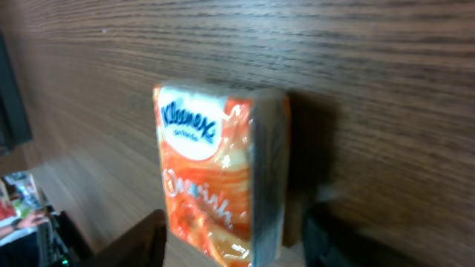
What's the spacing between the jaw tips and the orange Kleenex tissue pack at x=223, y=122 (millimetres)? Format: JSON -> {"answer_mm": 44}
